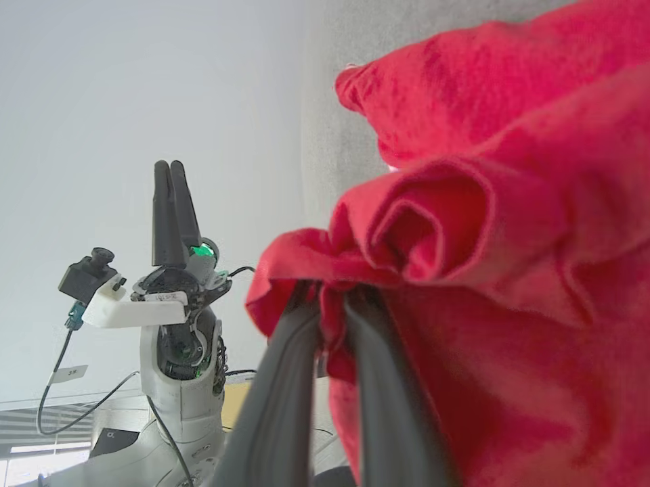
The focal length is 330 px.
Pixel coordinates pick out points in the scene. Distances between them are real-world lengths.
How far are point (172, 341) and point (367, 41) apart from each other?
12.37 inches

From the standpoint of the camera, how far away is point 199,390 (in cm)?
32.5

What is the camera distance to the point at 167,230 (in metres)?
0.260

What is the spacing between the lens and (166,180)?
0.891 feet

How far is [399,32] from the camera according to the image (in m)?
0.223

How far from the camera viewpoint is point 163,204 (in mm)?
264

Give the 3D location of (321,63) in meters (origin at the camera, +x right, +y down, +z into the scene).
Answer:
(-0.005, -0.227, 0.410)

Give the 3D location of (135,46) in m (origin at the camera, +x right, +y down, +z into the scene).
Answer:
(-0.361, -0.377, 0.619)

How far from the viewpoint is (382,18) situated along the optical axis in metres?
0.246

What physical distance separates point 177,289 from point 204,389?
0.127 meters

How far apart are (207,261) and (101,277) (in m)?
0.089

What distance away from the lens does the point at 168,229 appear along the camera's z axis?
26.0 centimetres

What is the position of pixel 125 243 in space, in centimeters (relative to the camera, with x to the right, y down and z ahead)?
(-42.0, 0.0, 69.9)

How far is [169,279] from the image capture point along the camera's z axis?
26.2cm

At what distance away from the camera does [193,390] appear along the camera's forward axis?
12.70 inches

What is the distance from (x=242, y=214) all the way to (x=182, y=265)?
1.582ft
